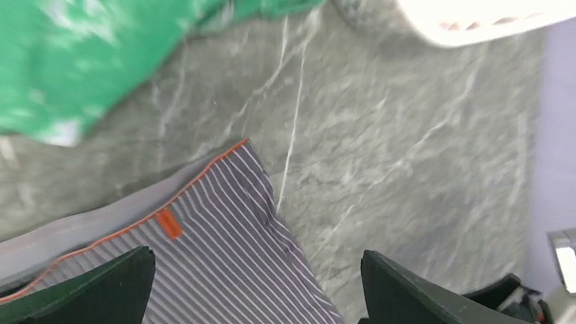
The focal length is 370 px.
After a horizontal flip of this frame, like a selfie preview, where would the orange tag at [164, 217] appear: left or right?

right

From which side should air be blown at the orange tag at [164, 217] to move it toward the photo's middle, right or left?

left

